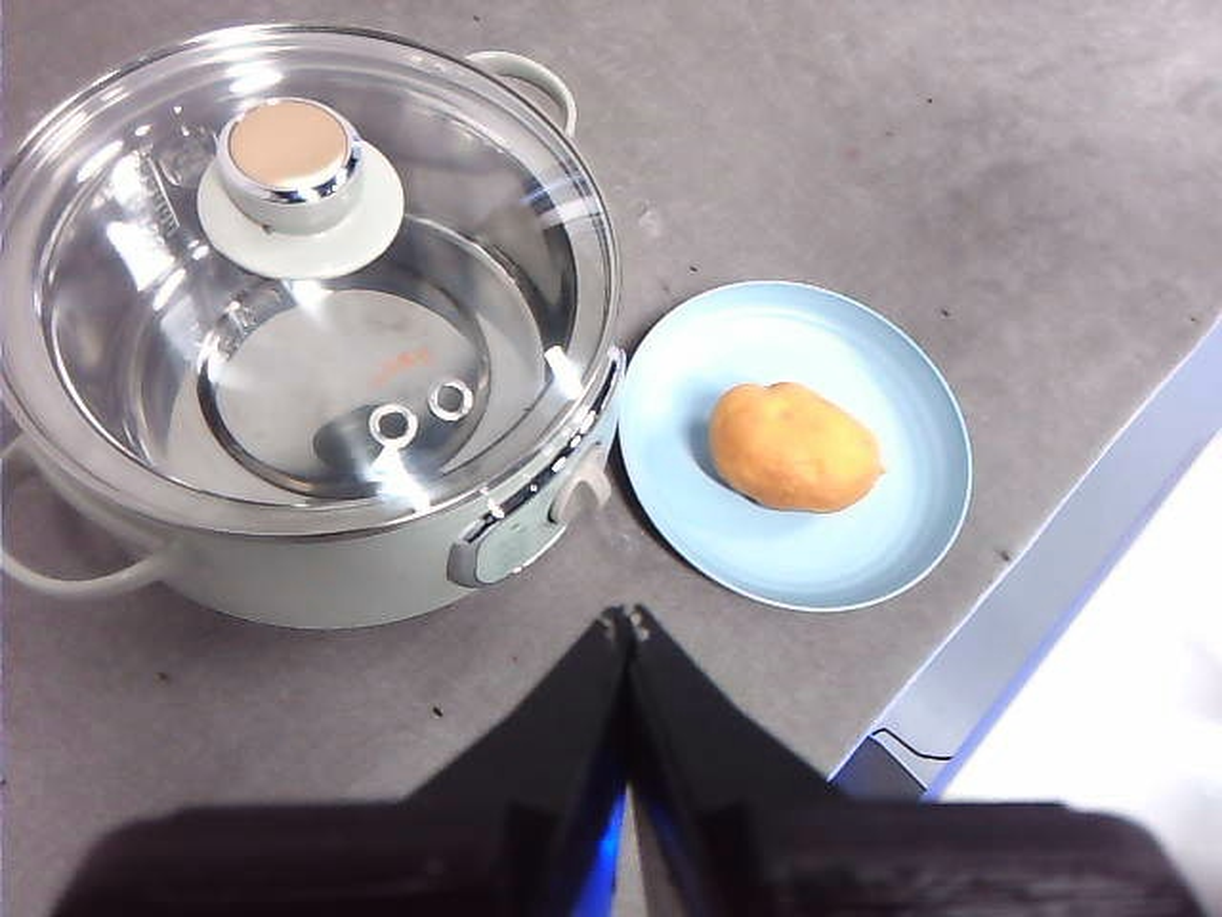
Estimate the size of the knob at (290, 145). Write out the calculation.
Physical size ~ 4.7 cm
Endpoints: (285, 231), (294, 98)
Apparent size = sqrt((294 - 285)**2 + (231 - 98)**2) = 133 px
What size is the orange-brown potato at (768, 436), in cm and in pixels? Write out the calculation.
Physical size ~ 9.0 cm
Endpoints: (716, 405), (865, 494)
Apparent size = sqrt((865 - 716)**2 + (494 - 405)**2) = 174 px
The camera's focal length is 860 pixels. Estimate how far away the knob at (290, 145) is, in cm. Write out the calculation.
Depth = focal length * physical size / apparent size = 860 * 4.7 / 133 = 30.4 cm
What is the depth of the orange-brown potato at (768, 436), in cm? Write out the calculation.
Depth = focal length * physical size / apparent size = 860 * 9.0 / 174 = 44.5 cm
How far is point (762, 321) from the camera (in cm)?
52.2
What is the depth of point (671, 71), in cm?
61.1
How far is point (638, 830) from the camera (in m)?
0.12
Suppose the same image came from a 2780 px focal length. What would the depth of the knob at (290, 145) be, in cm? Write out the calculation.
Depth = focal length * physical size / apparent size = 2780 * 4.7 / 133 = 98.2 cm
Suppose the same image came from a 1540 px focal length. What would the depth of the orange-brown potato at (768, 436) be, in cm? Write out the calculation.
Depth = focal length * physical size / apparent size = 1540 * 9.0 / 174 = 79.7 cm
